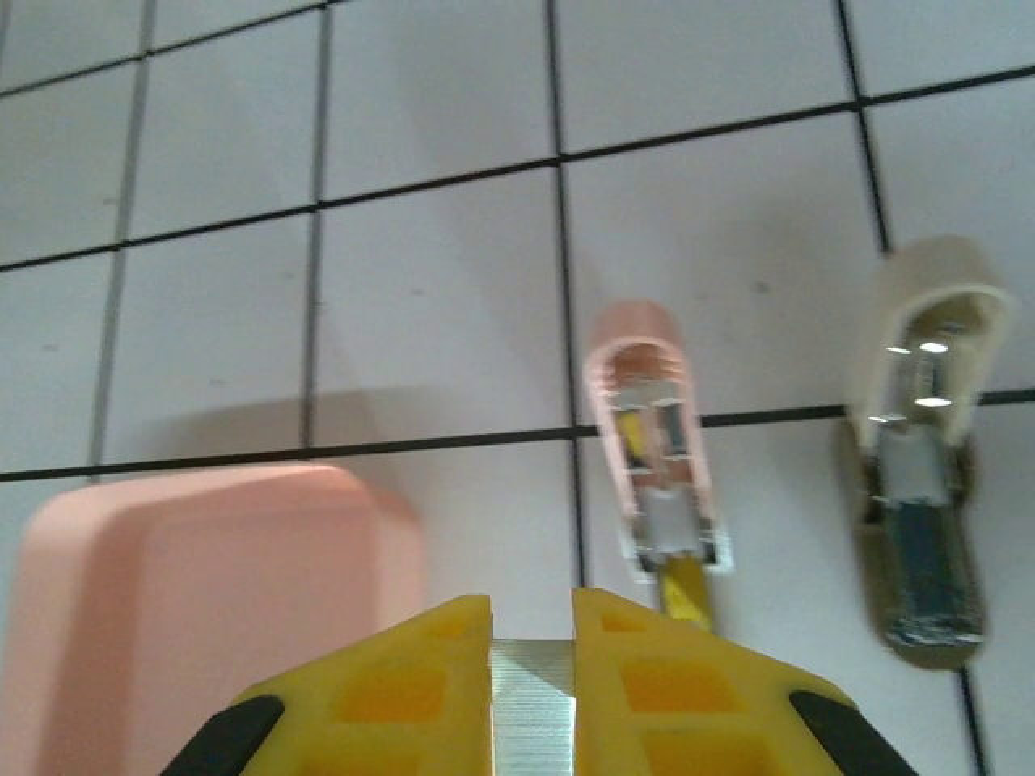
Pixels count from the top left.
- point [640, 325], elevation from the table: 6.6 cm
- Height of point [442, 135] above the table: 0.0 cm
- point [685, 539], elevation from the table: 2.1 cm
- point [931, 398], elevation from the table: 3.3 cm
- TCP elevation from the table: 10.8 cm
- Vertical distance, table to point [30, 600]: 3.4 cm
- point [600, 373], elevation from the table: 6.3 cm
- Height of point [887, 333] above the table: 6.4 cm
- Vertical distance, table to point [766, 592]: 0.0 cm
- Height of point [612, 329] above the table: 6.7 cm
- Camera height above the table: 20.3 cm
